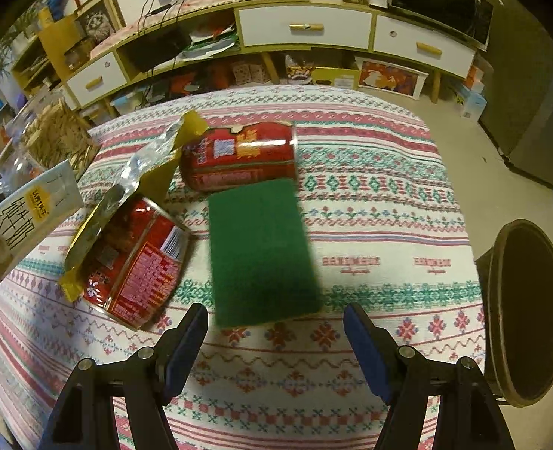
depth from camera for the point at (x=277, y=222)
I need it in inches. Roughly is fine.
5 inches.
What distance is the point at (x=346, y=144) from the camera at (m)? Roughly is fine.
0.20 meters.
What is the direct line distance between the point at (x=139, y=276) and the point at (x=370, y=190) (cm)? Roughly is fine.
18 centimeters.
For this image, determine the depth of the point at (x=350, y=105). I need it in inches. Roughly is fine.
9 inches.
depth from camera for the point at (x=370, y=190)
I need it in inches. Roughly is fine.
7 inches.
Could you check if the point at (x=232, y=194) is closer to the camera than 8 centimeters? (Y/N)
N.
